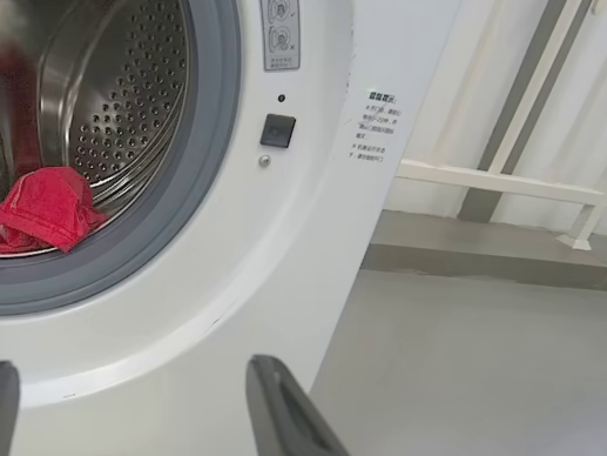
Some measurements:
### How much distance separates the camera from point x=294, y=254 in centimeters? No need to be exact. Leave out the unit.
46

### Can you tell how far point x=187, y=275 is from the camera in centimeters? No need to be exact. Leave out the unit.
46

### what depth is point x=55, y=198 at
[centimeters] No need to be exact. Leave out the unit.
46

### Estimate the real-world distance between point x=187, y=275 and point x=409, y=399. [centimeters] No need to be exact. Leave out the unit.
71

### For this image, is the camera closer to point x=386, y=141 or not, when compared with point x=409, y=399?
Yes.

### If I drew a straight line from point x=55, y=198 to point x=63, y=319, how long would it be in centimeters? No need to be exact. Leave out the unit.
10

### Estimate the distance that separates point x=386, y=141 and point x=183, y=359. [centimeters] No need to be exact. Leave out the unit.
23

